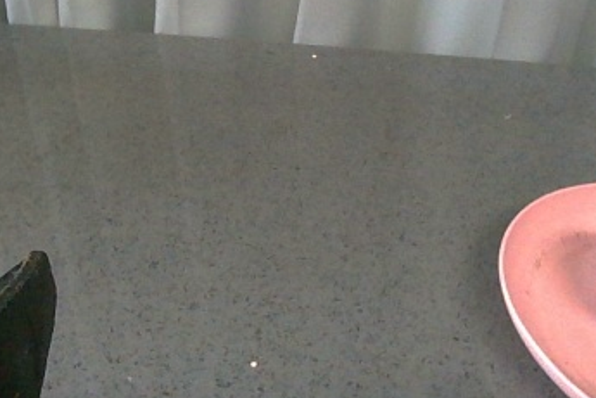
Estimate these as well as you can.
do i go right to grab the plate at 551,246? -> Yes.
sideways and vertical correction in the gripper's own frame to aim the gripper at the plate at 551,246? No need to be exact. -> Right 185 mm; down 223 mm.
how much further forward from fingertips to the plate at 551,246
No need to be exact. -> 282 mm.
